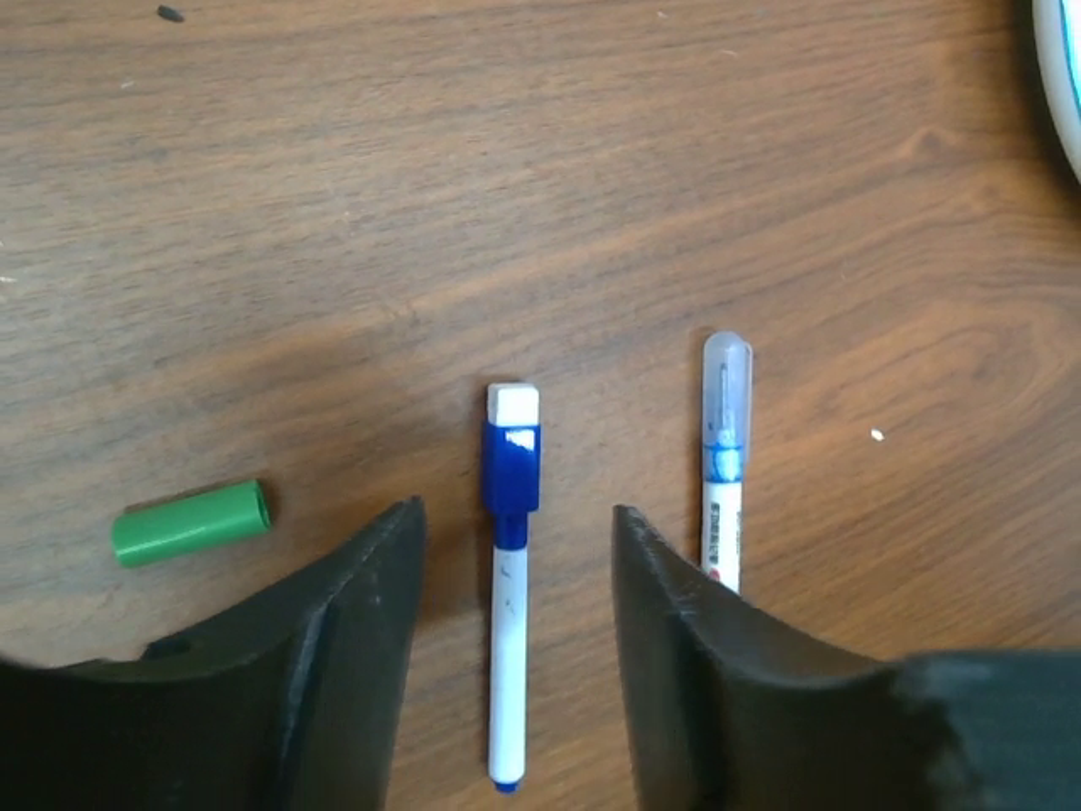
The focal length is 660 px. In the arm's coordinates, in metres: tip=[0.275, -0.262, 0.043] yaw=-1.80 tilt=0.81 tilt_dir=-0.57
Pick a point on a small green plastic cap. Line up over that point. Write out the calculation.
Small green plastic cap: pixel (230, 514)
Going straight down, the gripper lands at: (492, 501)
Error right in the picture: about -0.060 m
Error up in the picture: about 0.002 m
Picture right, in the arm's axes = (cos(yaw), sin(yaw)) = (cos(-1.80), sin(-1.80)) = (-0.227, -0.974)
Picture up, in the arm's axes = (-sin(yaw), cos(yaw)) = (0.974, -0.227)
Move = error right * picture right + error up * picture up = -0.060 * (-0.227, -0.974) + 0.002 * (0.974, -0.227) = (0.016, 0.058) m
Goal = tip + move = (0.275, -0.262) + (0.016, 0.058) = (0.291, -0.204) m
Length of the move = sqrt(0.016^2 + 0.058^2) = 0.060 m
Lined up before the move (within 0.02 m)? 0.060 >= 0.02, so no
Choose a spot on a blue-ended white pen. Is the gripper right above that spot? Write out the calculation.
Blue-ended white pen: pixel (727, 364)
Going straight down, the gripper lands at: (492, 501)
Error right in the picture: about 0.070 m
Error up in the picture: about 0.035 m
Picture right, in the arm's axes = (cos(yaw), sin(yaw)) = (cos(-1.80), sin(-1.80)) = (-0.227, -0.974)
Picture up, in the arm's axes = (-sin(yaw), cos(yaw)) = (0.974, -0.227)
Move = error right * picture right + error up * picture up = 0.070 * (-0.227, -0.974) + 0.035 * (0.974, -0.227) = (0.018, -0.076) m
Goal = tip + move = (0.275, -0.262) + (0.018, -0.076) = (0.293, -0.338) m
Length of the move = sqrt(0.018^2 + (-0.076)^2) = 0.078 m
Lined up (within 0.02 m)? 0.078 >= 0.02, so no
